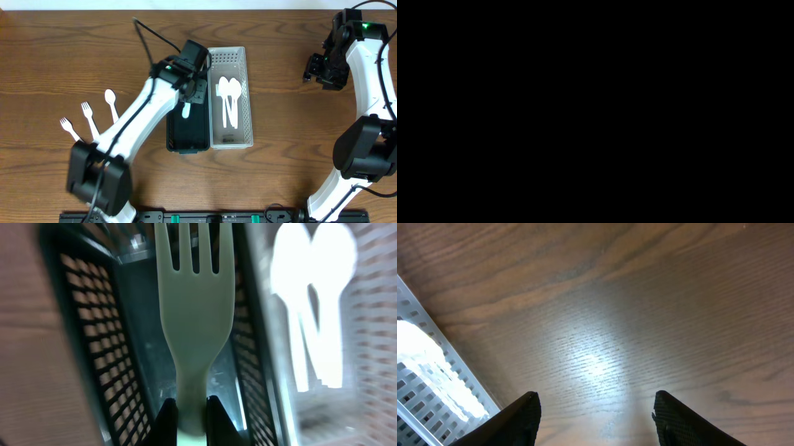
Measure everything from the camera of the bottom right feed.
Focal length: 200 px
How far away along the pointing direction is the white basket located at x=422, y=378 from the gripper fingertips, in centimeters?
about 9.7 centimeters
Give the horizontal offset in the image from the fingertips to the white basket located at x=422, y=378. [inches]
left 7.1 inches
